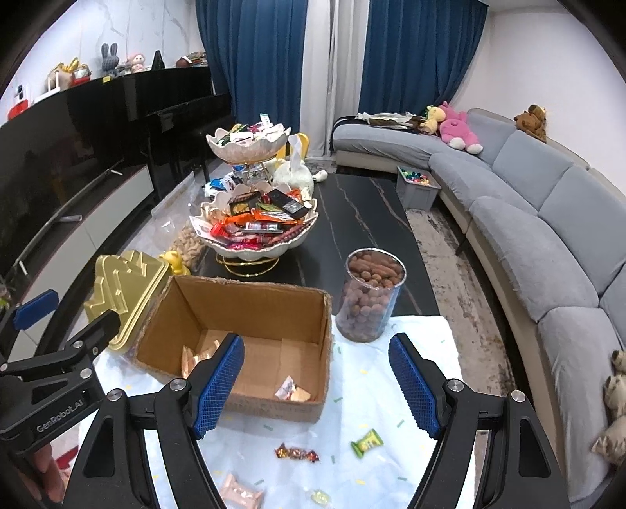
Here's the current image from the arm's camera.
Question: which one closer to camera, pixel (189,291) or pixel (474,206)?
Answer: pixel (189,291)

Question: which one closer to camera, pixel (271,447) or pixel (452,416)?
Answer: pixel (452,416)

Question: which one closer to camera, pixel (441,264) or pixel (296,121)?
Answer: pixel (441,264)

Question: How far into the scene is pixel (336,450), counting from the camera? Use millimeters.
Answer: 281 mm

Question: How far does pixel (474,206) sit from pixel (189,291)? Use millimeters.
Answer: 1223 mm

